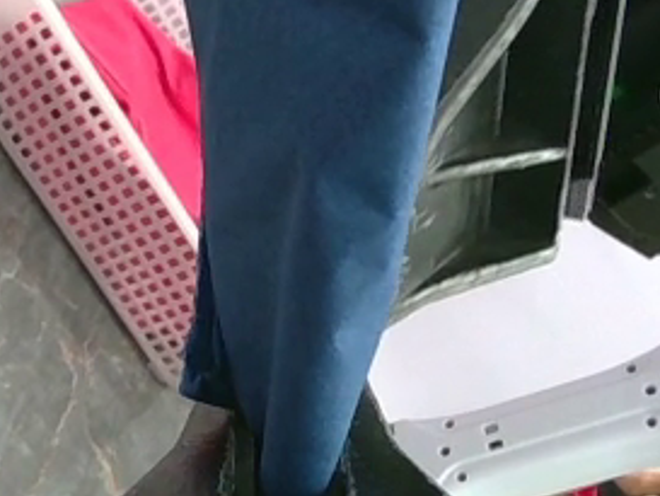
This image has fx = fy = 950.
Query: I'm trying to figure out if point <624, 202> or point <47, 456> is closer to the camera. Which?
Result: point <624, 202>
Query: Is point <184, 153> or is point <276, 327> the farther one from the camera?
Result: point <184, 153>
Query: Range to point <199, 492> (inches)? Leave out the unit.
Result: 3.7
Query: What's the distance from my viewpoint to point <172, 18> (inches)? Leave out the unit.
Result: 30.5
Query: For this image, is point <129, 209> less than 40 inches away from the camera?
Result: Yep.
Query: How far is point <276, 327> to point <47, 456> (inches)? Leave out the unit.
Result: 18.4
